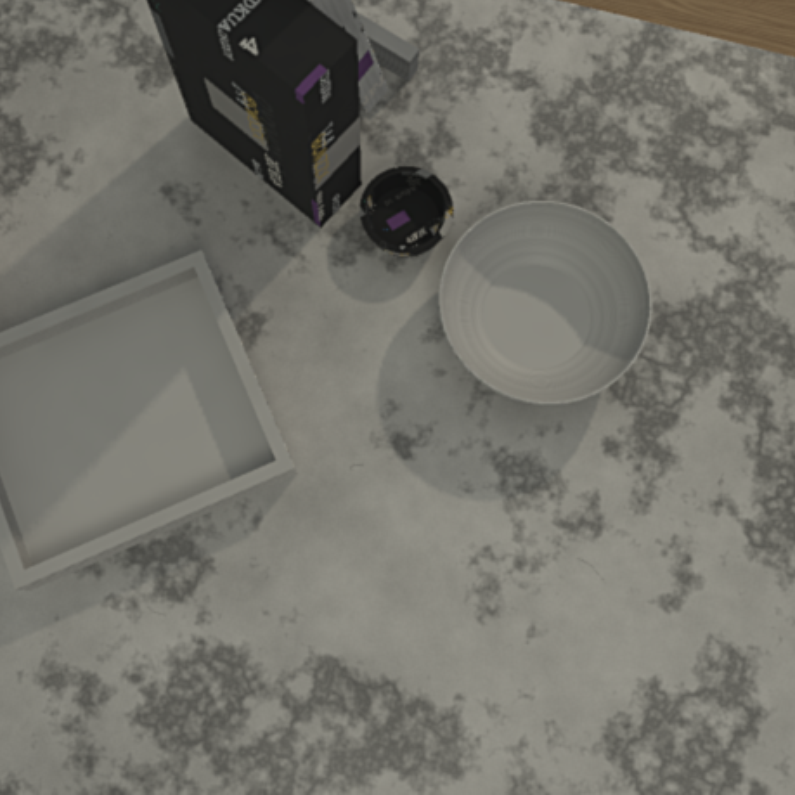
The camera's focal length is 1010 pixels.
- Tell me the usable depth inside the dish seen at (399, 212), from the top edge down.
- approximately 14 mm
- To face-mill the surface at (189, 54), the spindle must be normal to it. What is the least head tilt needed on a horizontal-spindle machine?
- approximately 0 deg
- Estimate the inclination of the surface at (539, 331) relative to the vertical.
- approximately 90 deg
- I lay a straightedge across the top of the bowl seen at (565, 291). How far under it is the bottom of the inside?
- approximately 31 mm
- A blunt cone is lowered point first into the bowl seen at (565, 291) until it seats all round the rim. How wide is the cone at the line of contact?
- approximately 116 mm
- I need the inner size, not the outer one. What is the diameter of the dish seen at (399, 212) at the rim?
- approximately 47 mm
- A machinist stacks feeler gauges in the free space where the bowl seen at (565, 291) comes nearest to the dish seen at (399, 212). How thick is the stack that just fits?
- approximately 13 mm
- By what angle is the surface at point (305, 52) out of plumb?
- approximately 90 deg
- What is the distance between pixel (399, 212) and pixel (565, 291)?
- approximately 110 mm
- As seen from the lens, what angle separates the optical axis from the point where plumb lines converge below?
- approximately 12 deg
